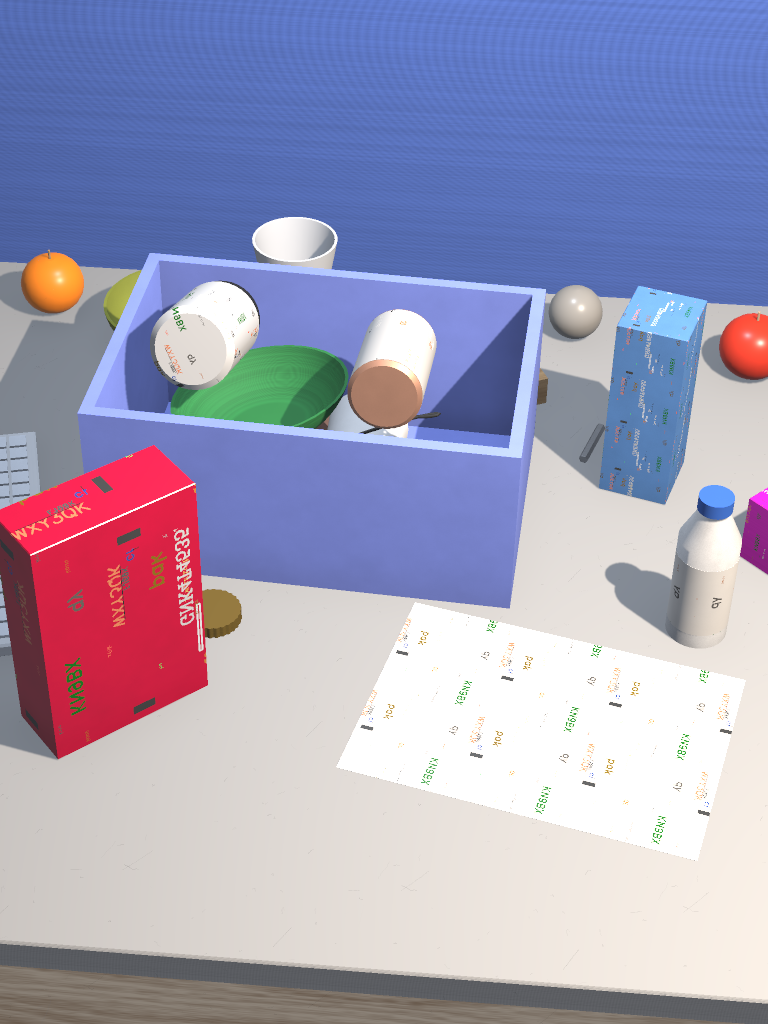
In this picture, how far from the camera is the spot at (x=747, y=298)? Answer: Depth: 2.40 m.
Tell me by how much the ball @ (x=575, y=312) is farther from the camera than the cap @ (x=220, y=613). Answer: That's about 0.31 m.
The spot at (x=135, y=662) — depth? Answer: 1.55 m, roughly.
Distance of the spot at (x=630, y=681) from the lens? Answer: Depth: 1.63 m.
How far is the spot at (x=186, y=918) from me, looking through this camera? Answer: I'd say 1.43 m.
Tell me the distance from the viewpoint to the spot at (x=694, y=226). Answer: It's roughly 2.34 m from the lens.
